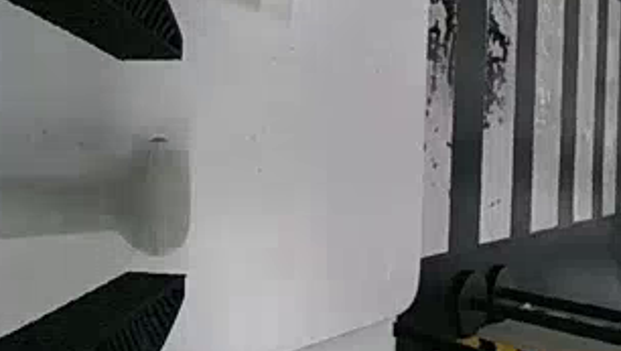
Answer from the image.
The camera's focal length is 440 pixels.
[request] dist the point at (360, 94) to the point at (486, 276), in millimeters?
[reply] 2219
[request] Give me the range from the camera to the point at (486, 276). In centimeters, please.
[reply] 237.2
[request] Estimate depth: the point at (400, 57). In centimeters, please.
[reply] 49.9
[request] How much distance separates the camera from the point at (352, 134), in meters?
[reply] 0.450
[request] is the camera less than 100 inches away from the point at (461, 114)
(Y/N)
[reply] Y
